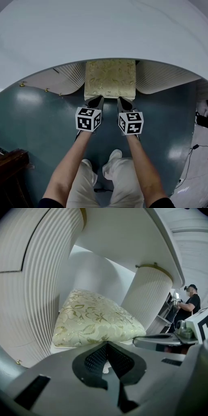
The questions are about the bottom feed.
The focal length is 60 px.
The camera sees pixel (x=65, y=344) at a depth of 3.3 in.
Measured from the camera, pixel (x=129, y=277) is 24.1 in away.
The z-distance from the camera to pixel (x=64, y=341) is 3.3 in.
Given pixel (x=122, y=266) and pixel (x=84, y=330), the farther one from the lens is pixel (x=122, y=266).
